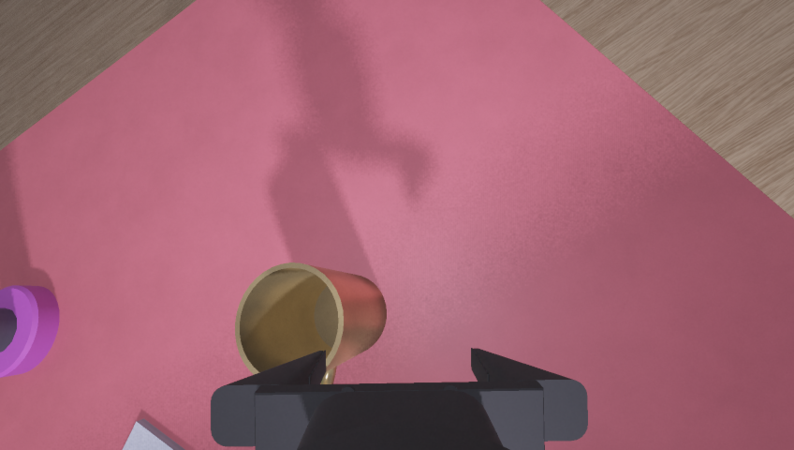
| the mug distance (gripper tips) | 126mm |
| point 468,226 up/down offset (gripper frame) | 66mm up |
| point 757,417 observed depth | 198mm |
